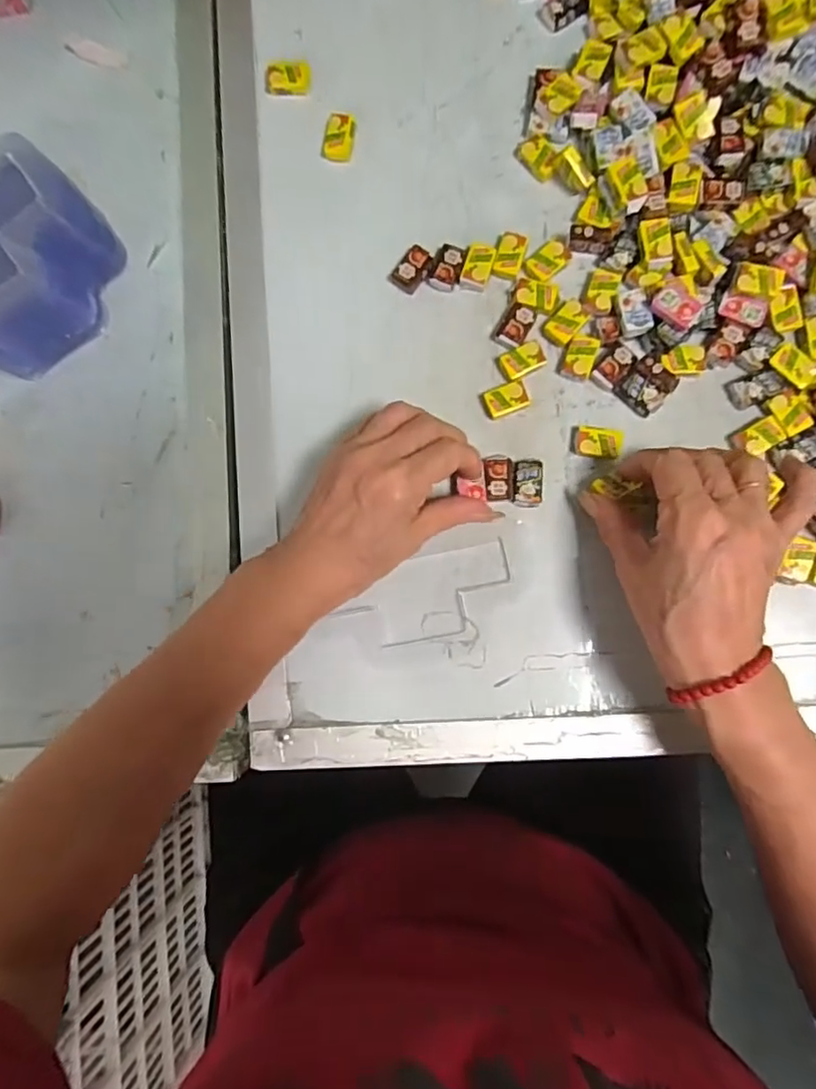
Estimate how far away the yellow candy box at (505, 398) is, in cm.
36.0
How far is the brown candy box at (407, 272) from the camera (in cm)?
37.0
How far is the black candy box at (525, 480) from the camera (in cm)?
35.5
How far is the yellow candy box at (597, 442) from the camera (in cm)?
35.2
